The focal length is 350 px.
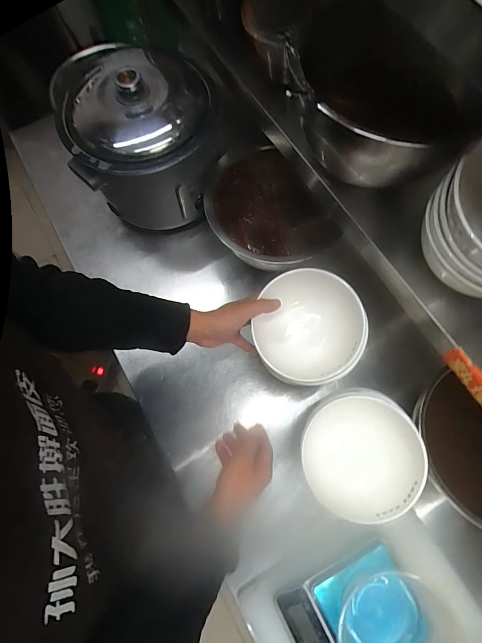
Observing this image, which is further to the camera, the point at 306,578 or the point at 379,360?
the point at 379,360

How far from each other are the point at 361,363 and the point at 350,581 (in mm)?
446

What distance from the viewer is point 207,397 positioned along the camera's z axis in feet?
2.362

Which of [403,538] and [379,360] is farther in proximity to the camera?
[379,360]

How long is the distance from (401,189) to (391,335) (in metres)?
0.385

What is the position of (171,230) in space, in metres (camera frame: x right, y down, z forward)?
(-0.160, -0.208, 0.801)

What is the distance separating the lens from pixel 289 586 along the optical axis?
59.2cm

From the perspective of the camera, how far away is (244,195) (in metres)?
0.767

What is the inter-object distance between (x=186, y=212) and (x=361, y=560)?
72.1 centimetres

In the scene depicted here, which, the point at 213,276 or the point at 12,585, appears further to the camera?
the point at 213,276

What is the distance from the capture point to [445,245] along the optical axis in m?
0.414

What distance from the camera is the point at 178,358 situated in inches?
29.15

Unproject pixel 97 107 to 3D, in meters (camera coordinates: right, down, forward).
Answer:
(-0.262, -0.390, 0.639)

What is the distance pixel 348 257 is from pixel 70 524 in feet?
2.124

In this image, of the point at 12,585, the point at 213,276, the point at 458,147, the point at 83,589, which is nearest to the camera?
the point at 12,585

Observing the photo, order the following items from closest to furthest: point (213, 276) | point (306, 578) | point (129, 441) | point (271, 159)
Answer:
point (129, 441), point (306, 578), point (271, 159), point (213, 276)

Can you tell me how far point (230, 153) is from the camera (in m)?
0.770

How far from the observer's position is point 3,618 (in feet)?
0.689

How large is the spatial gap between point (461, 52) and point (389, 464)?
2.077 ft

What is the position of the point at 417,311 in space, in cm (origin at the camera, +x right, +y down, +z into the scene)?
(27.8, -1.6, 54.9)

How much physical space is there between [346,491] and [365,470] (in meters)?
0.041

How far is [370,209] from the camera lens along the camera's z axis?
1.788 feet

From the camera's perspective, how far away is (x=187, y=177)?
705 millimetres
